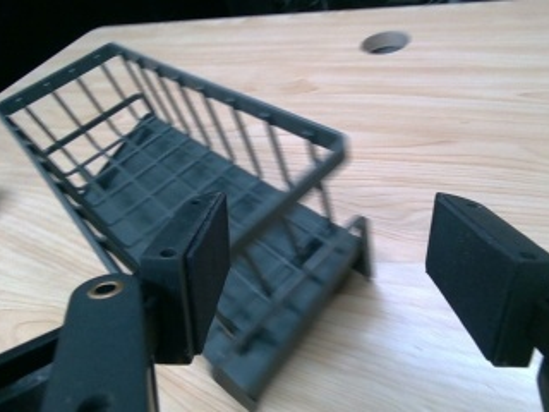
**How far would I have to move to get from pixel (433, 376) to pixel (462, 277) in a straight line (centimeters)? Round it.**
I'd say 11 centimeters.

**Which one is deeper in the image, pixel (227, 127) or pixel (462, 277)?**
Pixel (227, 127) is the more distant one.

**Estimate how far pixel (198, 57) lies from pixel (462, 232) in the physical scene. (in centimeters) Round it.**
My estimate is 46 centimeters.

**Need depth of pixel (198, 57) from the camera. (in centimeters) Round it.**
I'd estimate 48 centimeters.

**depth from camera for pixel (486, 177)
(in centimeters) Round it.**
Somewhere near 23 centimeters.

**What distance is pixel (462, 232) from the camera at (centimeters)? Round it.**
It's 8 centimeters away.

